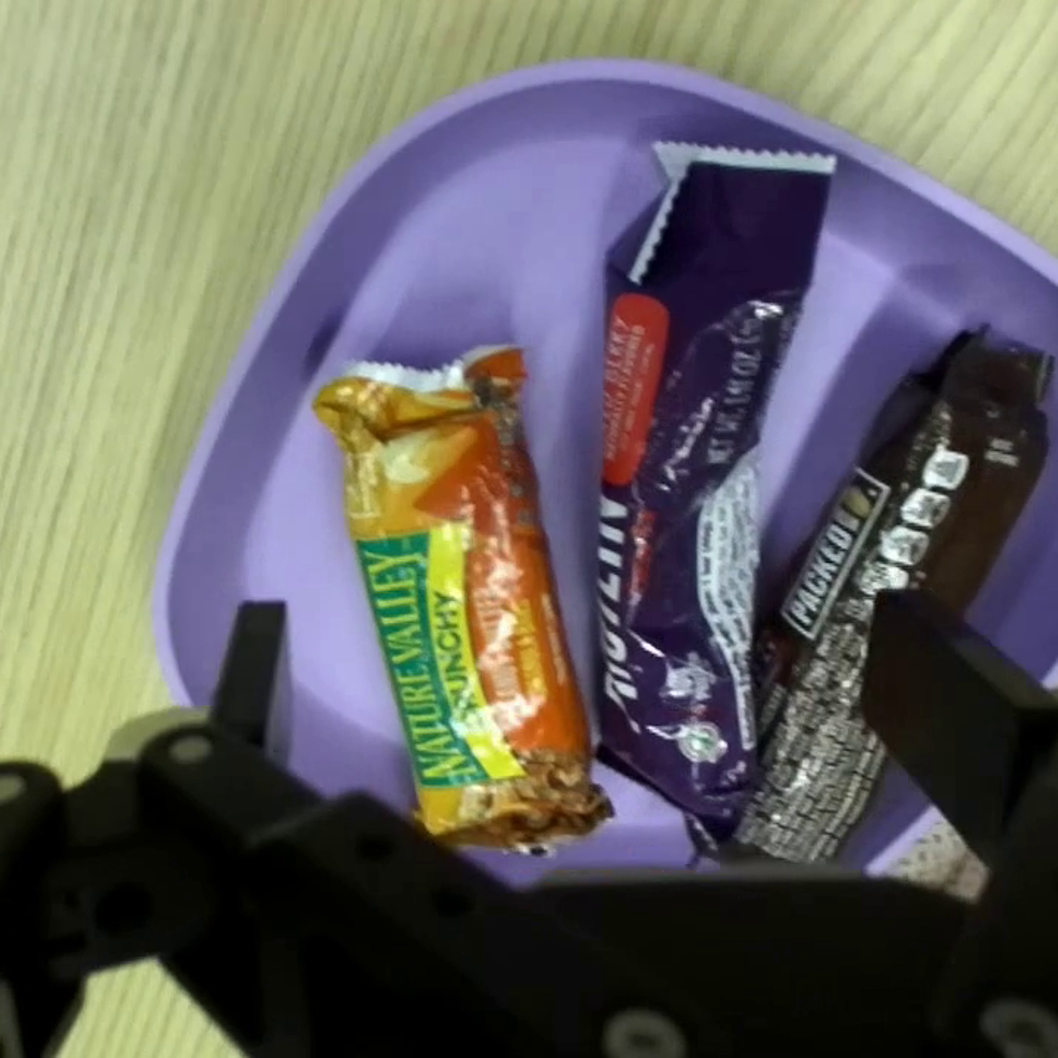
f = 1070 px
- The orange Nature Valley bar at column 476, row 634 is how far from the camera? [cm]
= 23.1
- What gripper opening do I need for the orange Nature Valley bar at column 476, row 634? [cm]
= 3.9
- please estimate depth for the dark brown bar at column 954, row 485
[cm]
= 20.9
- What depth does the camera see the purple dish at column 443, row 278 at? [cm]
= 22.9
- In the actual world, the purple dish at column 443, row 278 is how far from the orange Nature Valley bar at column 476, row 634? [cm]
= 7.7
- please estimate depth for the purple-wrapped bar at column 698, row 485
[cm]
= 20.8
